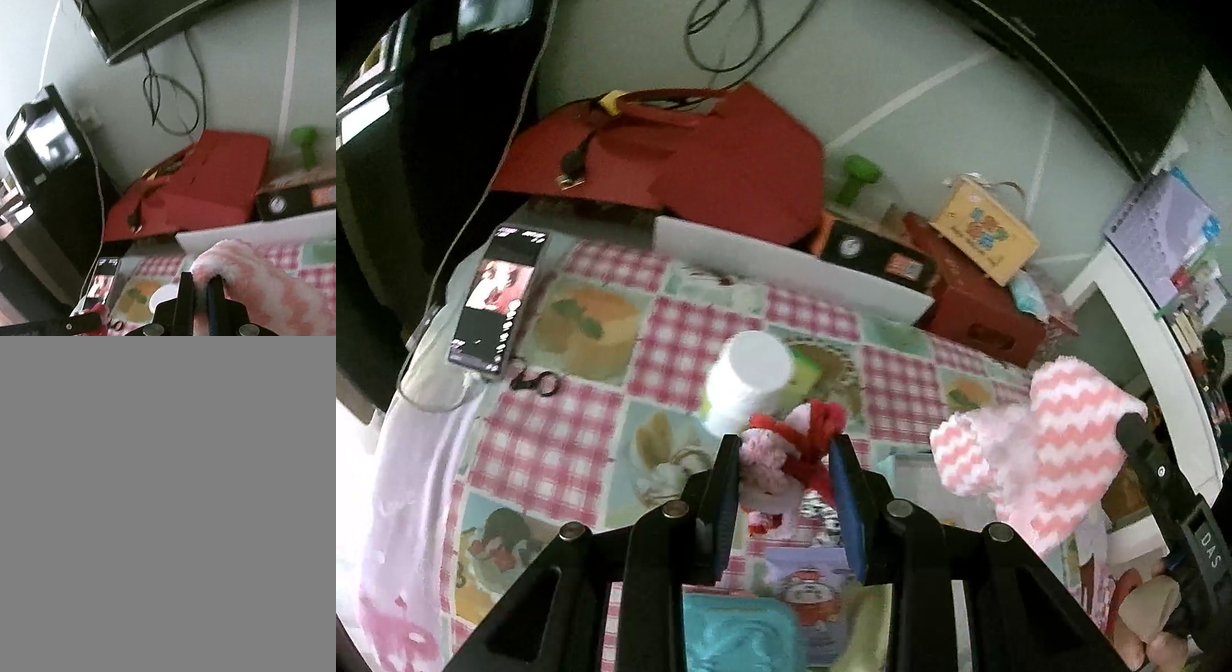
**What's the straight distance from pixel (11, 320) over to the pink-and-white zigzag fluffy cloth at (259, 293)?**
104.8 cm

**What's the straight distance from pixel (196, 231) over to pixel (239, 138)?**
They're about 28.5 cm apart.

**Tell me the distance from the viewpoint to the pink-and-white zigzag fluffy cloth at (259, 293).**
10.3 cm or so.

